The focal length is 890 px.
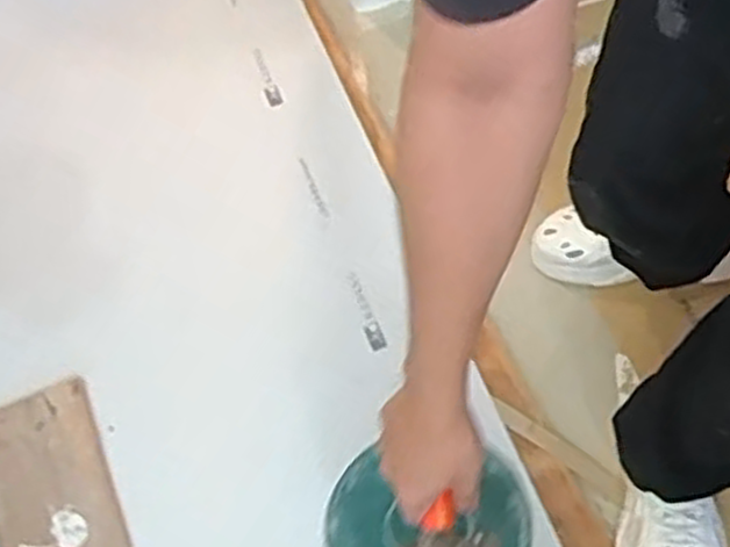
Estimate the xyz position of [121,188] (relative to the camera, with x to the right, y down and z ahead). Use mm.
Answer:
(-342, -119, 1276)

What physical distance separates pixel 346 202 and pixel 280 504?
0.414 m

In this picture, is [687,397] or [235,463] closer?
[687,397]

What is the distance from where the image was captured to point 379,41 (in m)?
1.377

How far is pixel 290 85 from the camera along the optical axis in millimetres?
1332

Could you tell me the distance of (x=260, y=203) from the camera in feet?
4.057

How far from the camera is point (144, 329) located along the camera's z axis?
1.174 m

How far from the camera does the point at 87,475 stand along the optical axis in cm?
106.6

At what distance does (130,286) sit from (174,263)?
66 millimetres

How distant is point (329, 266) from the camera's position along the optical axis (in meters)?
1.176

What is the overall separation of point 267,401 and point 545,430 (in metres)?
0.338

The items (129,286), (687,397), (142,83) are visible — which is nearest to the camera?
(687,397)

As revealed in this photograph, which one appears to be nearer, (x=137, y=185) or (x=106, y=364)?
(x=106, y=364)

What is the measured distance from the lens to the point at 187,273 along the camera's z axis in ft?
3.967

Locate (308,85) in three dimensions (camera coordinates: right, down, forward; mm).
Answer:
(-83, -278, 1330)

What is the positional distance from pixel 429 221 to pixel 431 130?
0.176ft

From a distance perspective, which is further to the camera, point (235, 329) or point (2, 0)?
point (2, 0)

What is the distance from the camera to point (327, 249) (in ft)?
3.891

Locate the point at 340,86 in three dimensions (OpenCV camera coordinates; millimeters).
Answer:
(-36, -275, 1326)

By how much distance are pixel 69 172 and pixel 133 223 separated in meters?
0.129

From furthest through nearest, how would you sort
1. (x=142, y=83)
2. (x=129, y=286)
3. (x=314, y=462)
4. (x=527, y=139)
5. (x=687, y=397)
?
1. (x=142, y=83)
2. (x=129, y=286)
3. (x=314, y=462)
4. (x=687, y=397)
5. (x=527, y=139)

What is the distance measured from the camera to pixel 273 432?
1081 mm

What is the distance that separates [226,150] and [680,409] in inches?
28.90
